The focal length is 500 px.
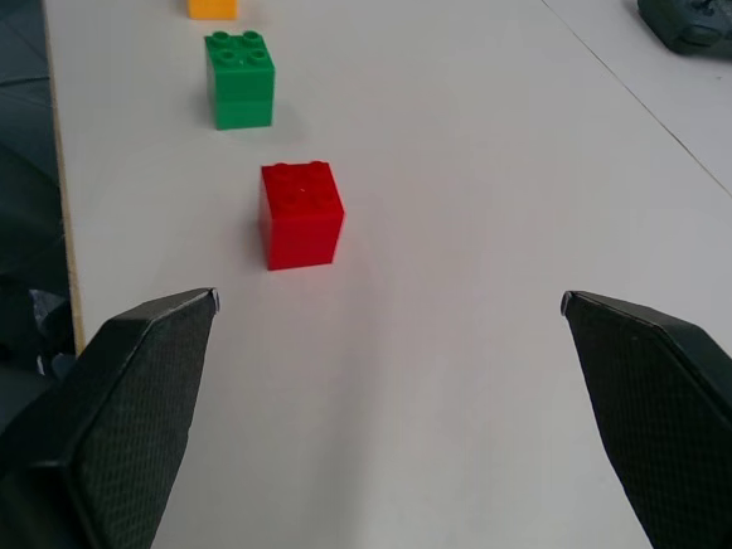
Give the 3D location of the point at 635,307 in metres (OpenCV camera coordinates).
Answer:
(0.045, 0.006, 0.083)

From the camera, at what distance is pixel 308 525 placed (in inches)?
6.77

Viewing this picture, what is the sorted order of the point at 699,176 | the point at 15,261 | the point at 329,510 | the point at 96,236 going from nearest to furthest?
the point at 329,510, the point at 96,236, the point at 699,176, the point at 15,261

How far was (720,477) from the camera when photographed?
6.0cm

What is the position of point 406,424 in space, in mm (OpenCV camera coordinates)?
(16, 60, 200)

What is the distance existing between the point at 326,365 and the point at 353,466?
0.04 metres

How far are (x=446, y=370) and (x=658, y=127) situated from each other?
27.7 cm

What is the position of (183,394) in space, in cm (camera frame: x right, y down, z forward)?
(-3.0, 2.0, 8.2)

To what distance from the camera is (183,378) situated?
82 millimetres

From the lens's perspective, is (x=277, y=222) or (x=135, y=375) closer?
(x=135, y=375)

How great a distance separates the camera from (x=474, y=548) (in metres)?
0.18

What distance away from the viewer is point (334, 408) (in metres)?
0.20

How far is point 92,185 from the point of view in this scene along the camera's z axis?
0.23 m

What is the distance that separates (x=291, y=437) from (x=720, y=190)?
1.069ft

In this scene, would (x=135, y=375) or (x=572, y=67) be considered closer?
(x=135, y=375)

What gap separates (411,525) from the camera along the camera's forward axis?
17.9 centimetres

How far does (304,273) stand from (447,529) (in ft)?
0.40

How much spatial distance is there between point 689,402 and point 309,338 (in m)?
0.16

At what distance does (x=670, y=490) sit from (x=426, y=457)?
134 mm

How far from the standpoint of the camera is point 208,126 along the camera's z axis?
270 millimetres

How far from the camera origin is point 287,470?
181 mm

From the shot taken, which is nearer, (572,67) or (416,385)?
(416,385)

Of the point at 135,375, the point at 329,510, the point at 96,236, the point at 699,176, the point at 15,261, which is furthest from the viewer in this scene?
the point at 15,261
